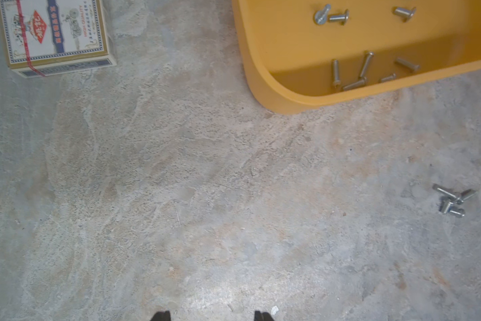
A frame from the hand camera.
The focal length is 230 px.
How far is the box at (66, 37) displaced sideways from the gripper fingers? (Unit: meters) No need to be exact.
My estimate is 0.13 m left.
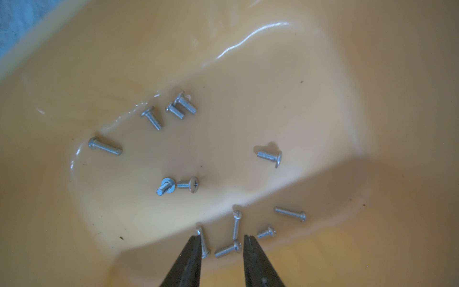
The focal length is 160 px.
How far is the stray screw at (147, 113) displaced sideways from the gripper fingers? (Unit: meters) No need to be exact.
My estimate is 0.05 m left.
